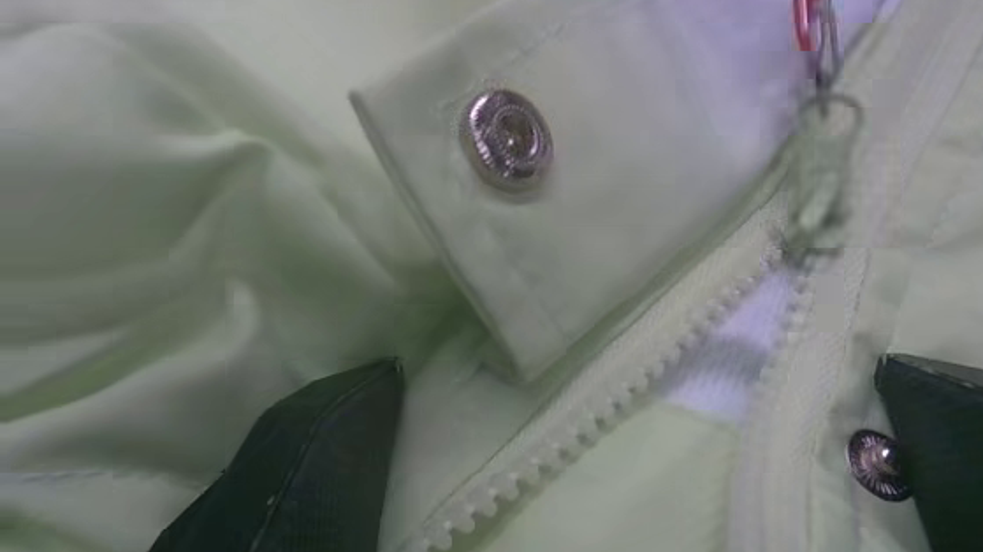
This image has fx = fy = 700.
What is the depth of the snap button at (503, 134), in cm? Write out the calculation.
Actual span ≈ 1.3 cm
Edge pixels: (482, 92), (531, 190)
Apparent span = √((531 - 482)² + (190 - 92)²) = 110 px
Depth = focal length · actual span / apparent span = 700 · 1.3 / 110 = 8.3 cm
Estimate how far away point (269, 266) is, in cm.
8.8
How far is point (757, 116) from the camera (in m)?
0.11
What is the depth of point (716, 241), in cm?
10.6
